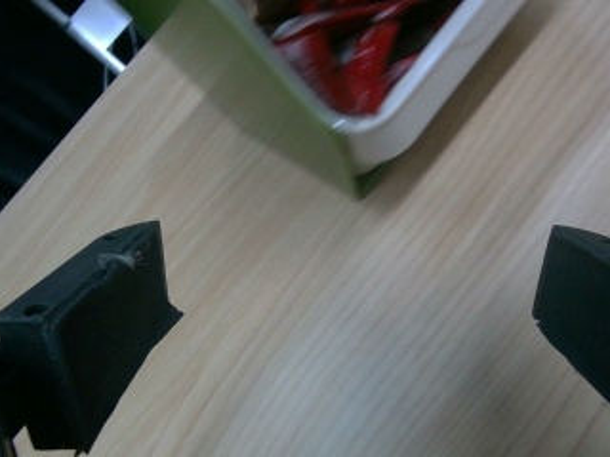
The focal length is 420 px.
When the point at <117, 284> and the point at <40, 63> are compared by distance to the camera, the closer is the point at <117, 284>.
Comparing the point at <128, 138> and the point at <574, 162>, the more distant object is the point at <128, 138>.
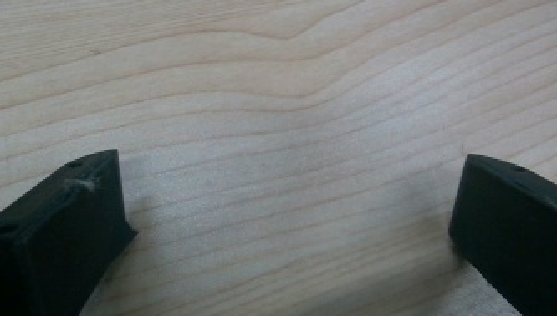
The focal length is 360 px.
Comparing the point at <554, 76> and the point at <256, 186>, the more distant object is the point at <554, 76>.
